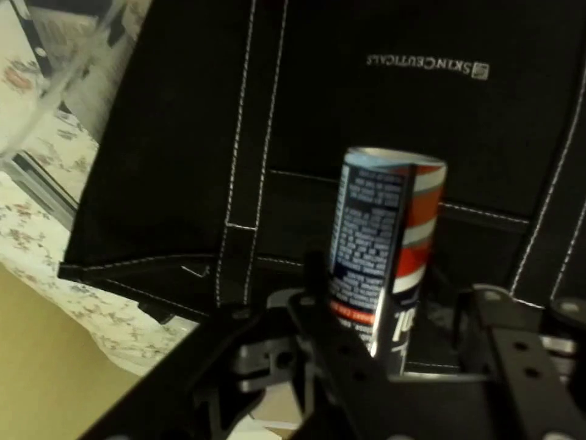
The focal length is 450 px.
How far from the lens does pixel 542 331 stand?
4.69 inches

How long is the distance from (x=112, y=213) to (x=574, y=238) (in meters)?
0.327

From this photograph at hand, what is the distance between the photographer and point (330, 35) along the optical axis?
0.330 m

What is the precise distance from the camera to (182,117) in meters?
0.349

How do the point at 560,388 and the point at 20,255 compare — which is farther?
the point at 20,255

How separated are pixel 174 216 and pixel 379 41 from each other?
0.667ft

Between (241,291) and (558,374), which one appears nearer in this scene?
(558,374)

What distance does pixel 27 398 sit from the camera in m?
1.509

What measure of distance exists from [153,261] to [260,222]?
8.9 cm

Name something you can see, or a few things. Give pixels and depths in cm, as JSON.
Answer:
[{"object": "small bottle", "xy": [383, 226], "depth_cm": 14.2}]

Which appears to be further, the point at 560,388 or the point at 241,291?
the point at 241,291

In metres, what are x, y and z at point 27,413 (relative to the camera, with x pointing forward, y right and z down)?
(1.511, -0.894, 0.652)

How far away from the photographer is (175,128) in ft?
1.145

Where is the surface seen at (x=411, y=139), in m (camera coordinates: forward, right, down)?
(0.312, 0.082, -0.056)

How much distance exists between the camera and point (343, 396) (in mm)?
82

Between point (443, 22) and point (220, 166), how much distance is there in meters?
0.192

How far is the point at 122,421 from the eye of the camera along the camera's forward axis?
3.23 inches

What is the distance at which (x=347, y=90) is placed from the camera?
0.329 meters
